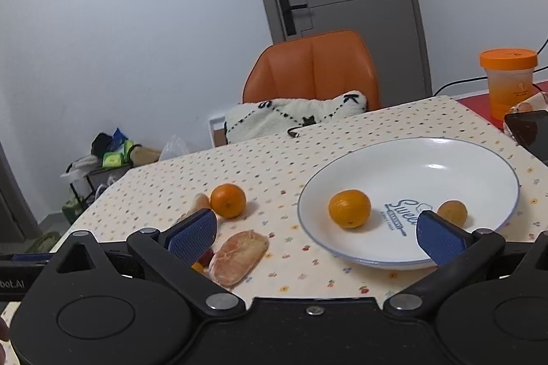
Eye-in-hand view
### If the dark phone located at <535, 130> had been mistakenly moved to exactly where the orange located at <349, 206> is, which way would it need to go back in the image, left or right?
right

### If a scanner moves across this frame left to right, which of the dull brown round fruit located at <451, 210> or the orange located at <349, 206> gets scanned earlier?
the orange

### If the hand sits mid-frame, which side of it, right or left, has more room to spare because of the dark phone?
left

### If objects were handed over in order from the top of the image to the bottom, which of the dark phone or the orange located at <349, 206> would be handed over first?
the dark phone

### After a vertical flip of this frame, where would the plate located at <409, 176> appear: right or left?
right

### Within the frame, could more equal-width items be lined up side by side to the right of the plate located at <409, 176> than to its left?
no

